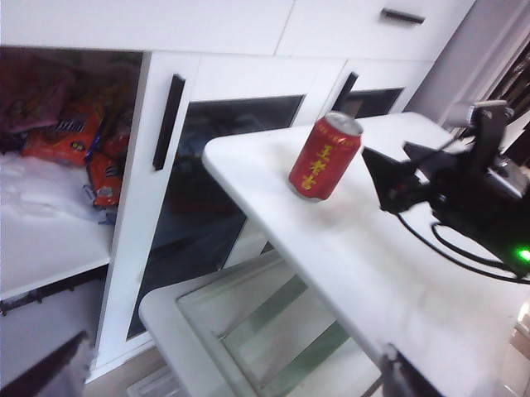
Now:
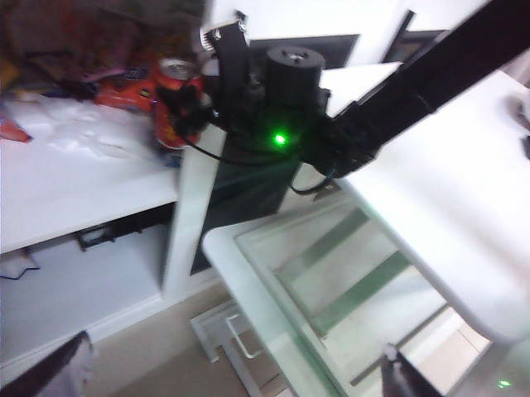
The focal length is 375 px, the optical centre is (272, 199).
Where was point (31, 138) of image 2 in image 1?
out of view
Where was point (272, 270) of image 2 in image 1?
[216, 335]
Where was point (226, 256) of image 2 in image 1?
[166, 322]
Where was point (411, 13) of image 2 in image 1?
[354, 75]
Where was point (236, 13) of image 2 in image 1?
[173, 75]
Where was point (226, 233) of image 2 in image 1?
[167, 294]
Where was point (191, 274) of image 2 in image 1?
[127, 339]
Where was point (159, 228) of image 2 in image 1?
[94, 285]
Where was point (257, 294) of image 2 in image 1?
[200, 365]
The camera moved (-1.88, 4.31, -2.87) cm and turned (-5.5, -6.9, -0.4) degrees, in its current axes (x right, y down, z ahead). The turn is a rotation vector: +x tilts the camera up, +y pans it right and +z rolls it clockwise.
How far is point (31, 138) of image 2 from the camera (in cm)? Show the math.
Match in image 1: out of view, so can't triangulate
Depth by eye ≈ 72.8 cm
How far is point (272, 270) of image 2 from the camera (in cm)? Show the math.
Match in image 1: (216, 335)
Lens distortion: small
Without the rotation = (216, 335) rotated by (5.5, 6.9, 0.4) degrees = (262, 294)
Disparity in y = 294 − 270 = 24 px
Pixels from centre = 294 − 199 = 95 px
Depth = (focal length × move down − pixels from centre × move ahead) ÷ disparity = (375 × 4.31 − 95 × (-2.87)) ÷ 24 = (1616.25 − (-272.65)) ÷ 24 = 1888.9 ÷ 24 = 78.7 cm
